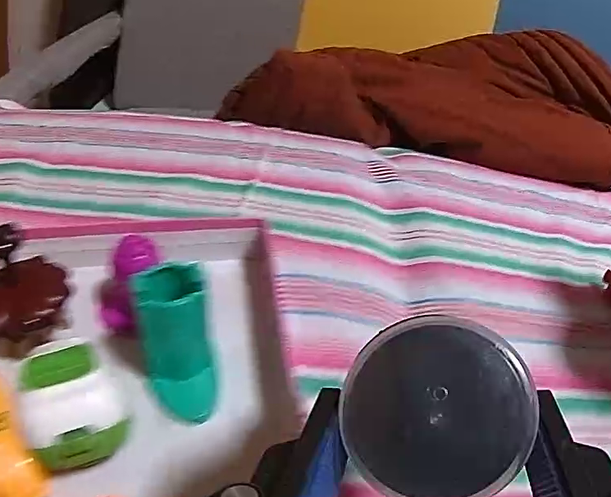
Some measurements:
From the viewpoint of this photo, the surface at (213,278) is 0.311 m away.
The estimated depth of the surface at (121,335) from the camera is 0.267 m.
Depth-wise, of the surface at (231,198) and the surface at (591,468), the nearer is the surface at (591,468).
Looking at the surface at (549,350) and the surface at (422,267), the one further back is the surface at (422,267).
